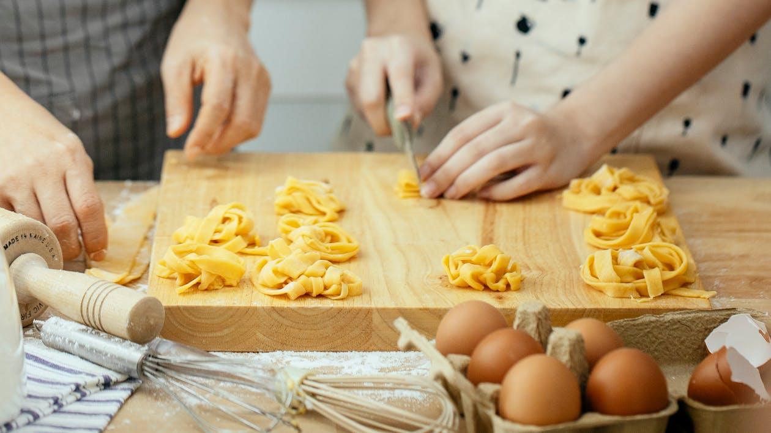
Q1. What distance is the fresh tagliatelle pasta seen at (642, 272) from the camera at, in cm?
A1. 90.9 centimetres.

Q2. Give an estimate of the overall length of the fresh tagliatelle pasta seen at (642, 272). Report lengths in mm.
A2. 98 millimetres.

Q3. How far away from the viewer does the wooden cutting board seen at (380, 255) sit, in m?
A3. 0.969 metres.

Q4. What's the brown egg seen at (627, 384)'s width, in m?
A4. 0.045 metres.

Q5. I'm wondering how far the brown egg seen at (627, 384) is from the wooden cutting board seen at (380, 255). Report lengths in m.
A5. 0.300 metres.

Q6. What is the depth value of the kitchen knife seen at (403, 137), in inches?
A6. 44.2 inches.

